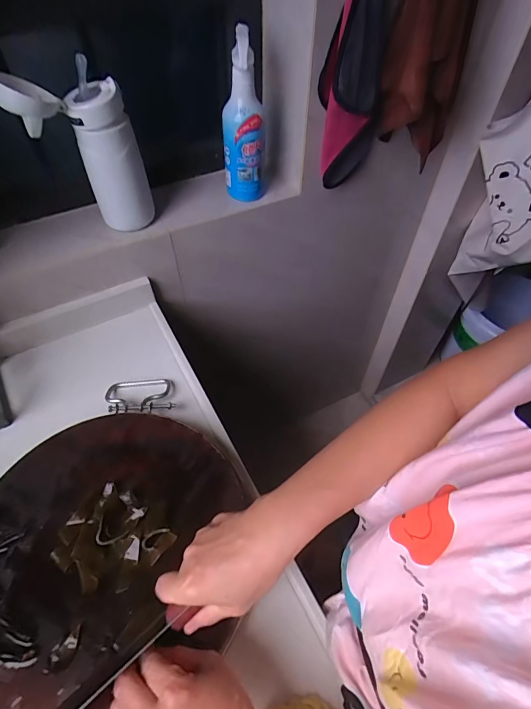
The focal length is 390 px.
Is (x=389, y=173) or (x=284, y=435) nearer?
(x=389, y=173)

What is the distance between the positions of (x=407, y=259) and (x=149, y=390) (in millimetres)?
780

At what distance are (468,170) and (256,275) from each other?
49.8 cm

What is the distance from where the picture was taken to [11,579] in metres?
0.387

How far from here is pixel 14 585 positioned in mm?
384

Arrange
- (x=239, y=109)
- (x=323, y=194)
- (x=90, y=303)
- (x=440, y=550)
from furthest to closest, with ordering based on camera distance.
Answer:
(x=323, y=194)
(x=90, y=303)
(x=239, y=109)
(x=440, y=550)

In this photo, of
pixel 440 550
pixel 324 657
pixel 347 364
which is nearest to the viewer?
pixel 440 550

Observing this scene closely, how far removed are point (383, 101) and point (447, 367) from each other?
18.06 inches

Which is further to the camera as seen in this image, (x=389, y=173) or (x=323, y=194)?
(x=389, y=173)

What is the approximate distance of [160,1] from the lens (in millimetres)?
616

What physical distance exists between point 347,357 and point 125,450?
926mm

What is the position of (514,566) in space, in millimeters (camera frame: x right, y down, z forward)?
(119, 101, 185)

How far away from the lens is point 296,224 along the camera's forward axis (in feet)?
2.406

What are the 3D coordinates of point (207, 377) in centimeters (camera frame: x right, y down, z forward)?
(-17.5, 7.0, 116.5)

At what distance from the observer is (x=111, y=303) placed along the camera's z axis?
645 mm

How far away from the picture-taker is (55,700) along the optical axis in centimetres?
33.0

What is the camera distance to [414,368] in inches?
57.14

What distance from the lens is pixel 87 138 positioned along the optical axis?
50.7 centimetres

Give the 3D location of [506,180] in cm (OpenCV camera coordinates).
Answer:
(45.2, -32.6, 72.6)

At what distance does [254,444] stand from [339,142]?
3.310 ft

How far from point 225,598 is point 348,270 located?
2.633 ft

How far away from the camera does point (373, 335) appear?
123.0 cm

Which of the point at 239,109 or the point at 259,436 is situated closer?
the point at 239,109
